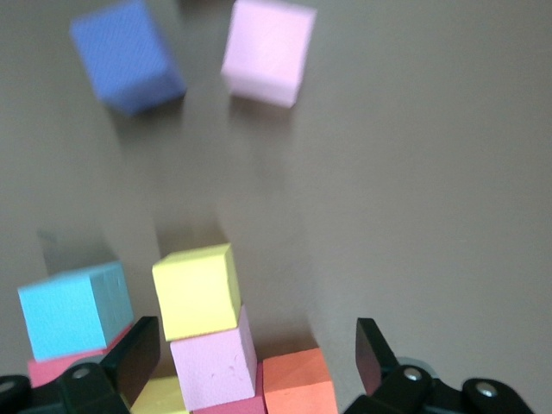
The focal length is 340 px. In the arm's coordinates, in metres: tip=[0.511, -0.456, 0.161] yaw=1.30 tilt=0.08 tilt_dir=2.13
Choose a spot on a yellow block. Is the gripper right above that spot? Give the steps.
Yellow block: at (196, 280)
Going straight down, the gripper lands at: (260, 268)
Offset right in the picture ≈ -0.052 m
Offset up in the picture ≈ 0.003 m
Picture right, in the arm's axes = (cos(yaw), sin(yaw)) = (cos(1.30), sin(1.30)) = (0.267, 0.964)
Picture up, in the arm's axes = (-sin(yaw), cos(yaw)) = (-0.964, 0.267)
Move = offset right × picture right + offset up × picture up = -0.052 × (0.267, 0.964) + 0.003 × (-0.964, 0.267) = (-0.017, -0.049) m
New position = tip + move = (0.511, -0.456) + (-0.017, -0.049) = (0.494, -0.505) m
Distance to move = √((-0.017)² + (-0.049)²) = 0.052 m
Lined up (within 0.02 m)? 0.052 ≥ 0.02, so no
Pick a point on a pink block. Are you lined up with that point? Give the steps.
Pink block: at (269, 38)
Going straight down, the gripper lands at: (260, 268)
Offset right in the picture ≈ 0.011 m
Offset up in the picture ≈ 0.196 m
Picture right, in the arm's axes = (cos(yaw), sin(yaw)) = (cos(1.30), sin(1.30)) = (0.267, 0.964)
Picture up, in the arm's axes = (-sin(yaw), cos(yaw)) = (-0.964, 0.267)
Move = offset right × picture right + offset up × picture up = 0.011 × (0.267, 0.964) + 0.196 × (-0.964, 0.267) = (-0.186, 0.063) m
New position = tip + move = (0.511, -0.456) + (-0.186, 0.063) = (0.325, -0.393) m
Distance to move = √((-0.186)² + 0.063²) = 0.196 m
Lined up (within 0.02 m)? 0.196 ≥ 0.02, so no
